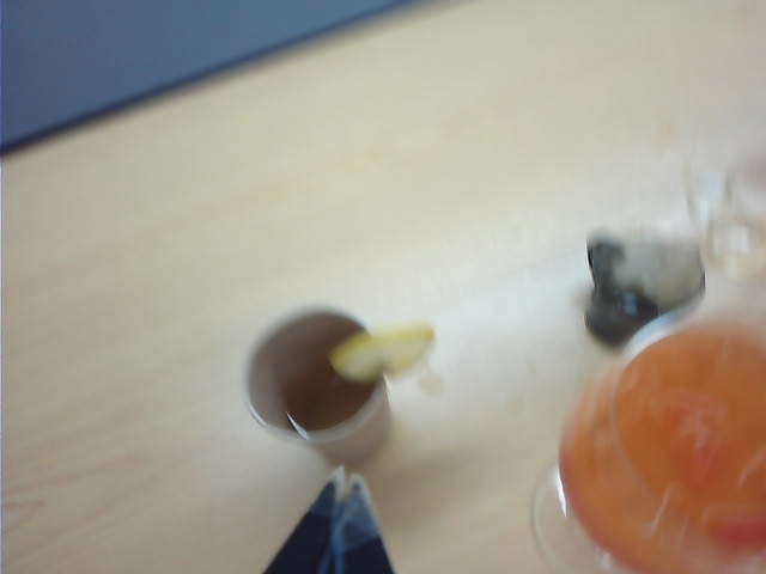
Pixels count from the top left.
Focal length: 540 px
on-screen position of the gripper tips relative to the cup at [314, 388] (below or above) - Below.
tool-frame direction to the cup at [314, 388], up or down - Down.
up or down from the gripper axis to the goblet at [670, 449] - Down.
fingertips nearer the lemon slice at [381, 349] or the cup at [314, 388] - The lemon slice.
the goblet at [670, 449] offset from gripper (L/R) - Right 0.083 m.
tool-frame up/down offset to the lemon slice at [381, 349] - Down 0.074 m.
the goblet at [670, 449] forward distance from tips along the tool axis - 0.043 m.
